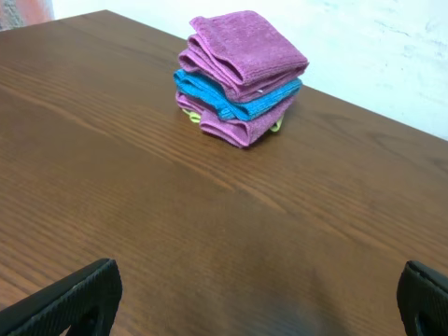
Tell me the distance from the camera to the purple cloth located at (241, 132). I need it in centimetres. 38 cm.
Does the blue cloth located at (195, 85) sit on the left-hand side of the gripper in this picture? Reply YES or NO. YES.
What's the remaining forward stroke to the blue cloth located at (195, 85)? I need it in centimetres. 30 cm.
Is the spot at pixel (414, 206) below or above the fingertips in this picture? Above.
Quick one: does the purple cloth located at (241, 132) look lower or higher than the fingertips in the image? Higher.
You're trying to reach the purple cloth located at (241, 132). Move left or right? Left.
